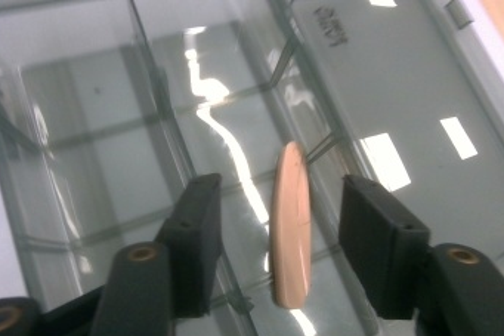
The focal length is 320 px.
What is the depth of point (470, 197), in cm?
18.9
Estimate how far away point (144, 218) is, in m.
0.153
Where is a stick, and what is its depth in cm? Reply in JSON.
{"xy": [291, 222], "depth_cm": 15.5}
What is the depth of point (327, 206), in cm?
17.0
